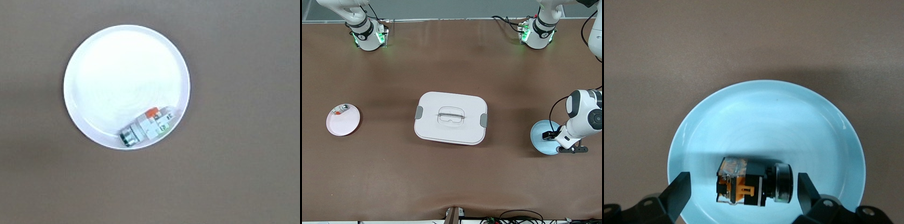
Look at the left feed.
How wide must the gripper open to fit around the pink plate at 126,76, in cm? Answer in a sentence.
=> Width-wise, the pink plate at 126,76 comes in at 18.6 cm.
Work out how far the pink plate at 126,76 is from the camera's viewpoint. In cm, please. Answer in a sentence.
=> In camera coordinates, the pink plate at 126,76 has a depth of 62.5 cm.
